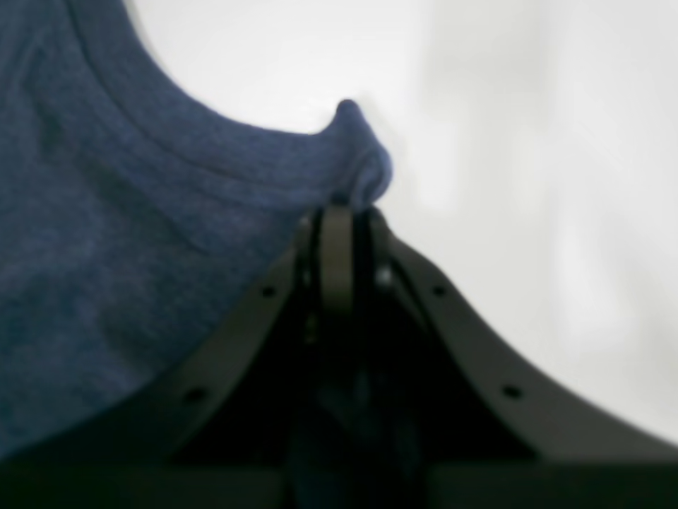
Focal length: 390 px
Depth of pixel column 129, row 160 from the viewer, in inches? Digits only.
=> 5.5
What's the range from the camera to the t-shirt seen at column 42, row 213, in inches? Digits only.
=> 5.4
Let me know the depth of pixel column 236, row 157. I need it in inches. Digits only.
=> 5.4
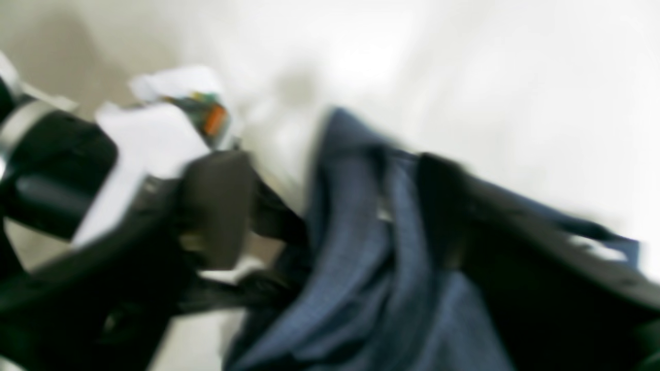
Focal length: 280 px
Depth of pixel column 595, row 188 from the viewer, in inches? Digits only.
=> 8.7
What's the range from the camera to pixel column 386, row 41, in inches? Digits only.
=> 9.5
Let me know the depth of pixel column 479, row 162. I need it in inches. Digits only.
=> 9.0
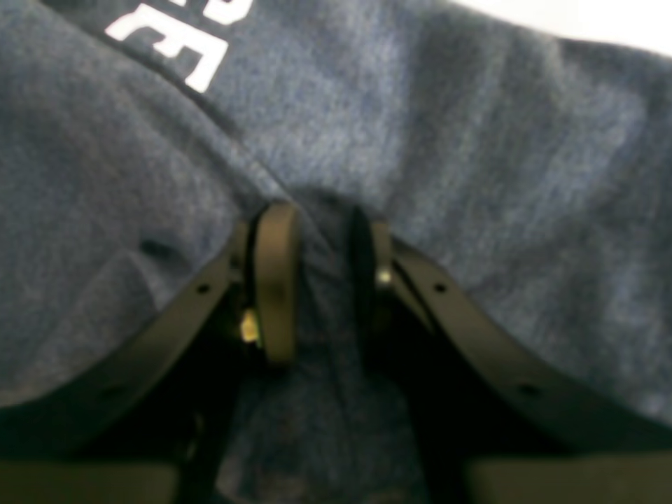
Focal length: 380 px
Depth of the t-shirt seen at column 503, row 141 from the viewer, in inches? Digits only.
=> 4.3
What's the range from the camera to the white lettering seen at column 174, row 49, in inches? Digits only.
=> 4.7
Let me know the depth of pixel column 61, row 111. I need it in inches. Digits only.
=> 4.5
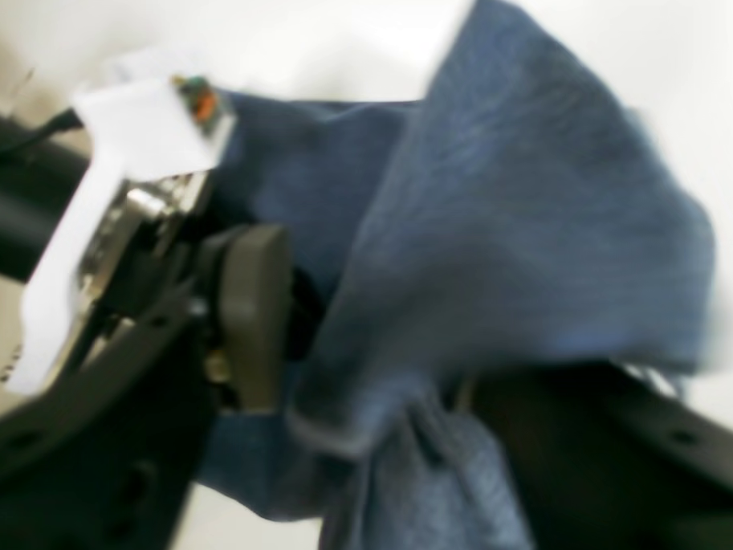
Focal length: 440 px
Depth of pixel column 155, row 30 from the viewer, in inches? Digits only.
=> 11.0
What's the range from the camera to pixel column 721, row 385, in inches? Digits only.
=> 8.0
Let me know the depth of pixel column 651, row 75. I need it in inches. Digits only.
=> 9.2
